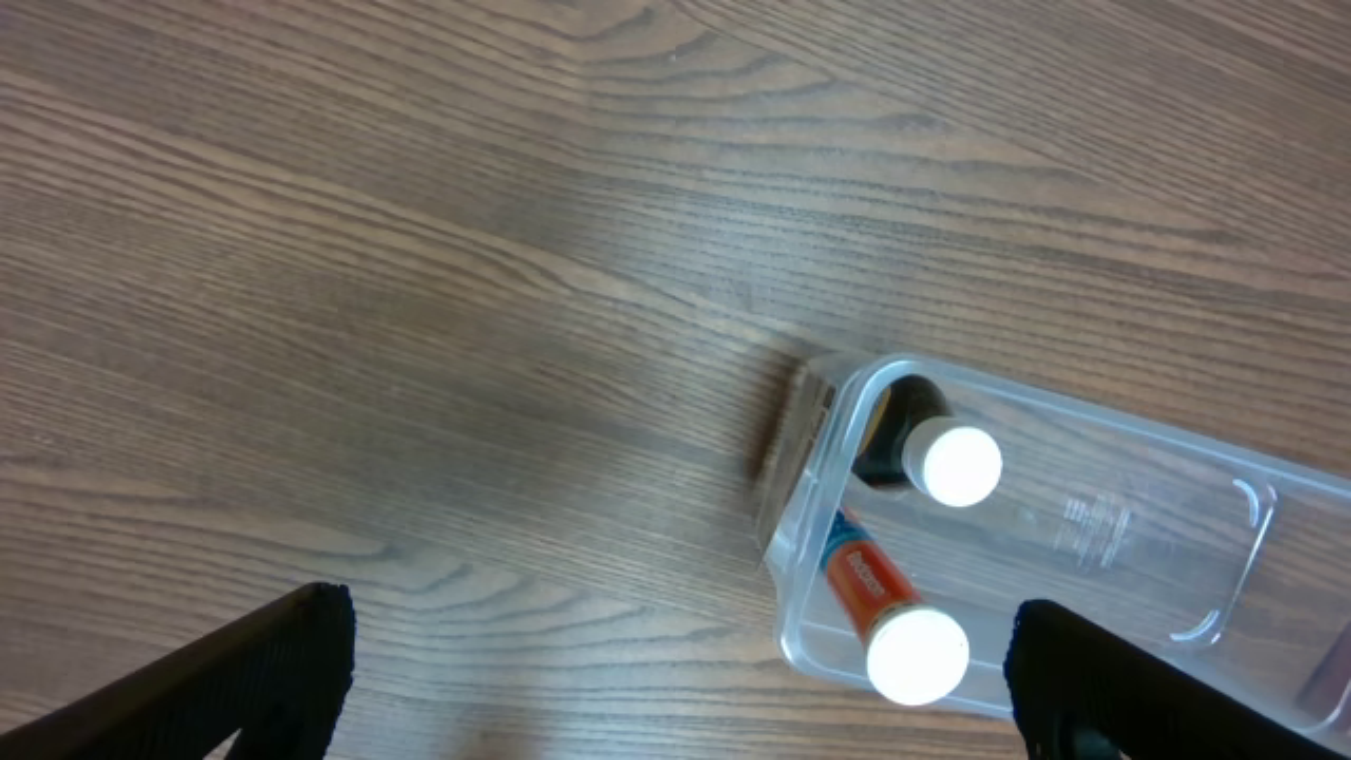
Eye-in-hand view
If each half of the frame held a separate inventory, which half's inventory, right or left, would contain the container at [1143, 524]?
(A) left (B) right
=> B
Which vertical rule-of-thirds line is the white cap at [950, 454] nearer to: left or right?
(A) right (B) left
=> A
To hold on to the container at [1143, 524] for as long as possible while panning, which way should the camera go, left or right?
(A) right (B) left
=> A
